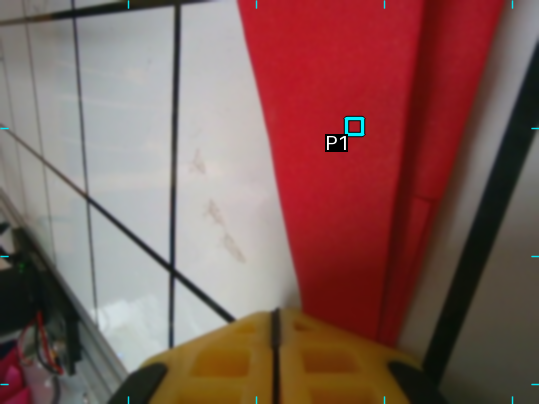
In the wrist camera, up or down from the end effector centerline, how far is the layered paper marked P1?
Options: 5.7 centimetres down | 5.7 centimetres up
5.7 centimetres up

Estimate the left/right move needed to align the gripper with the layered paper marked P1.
1.4 centimetres to the right

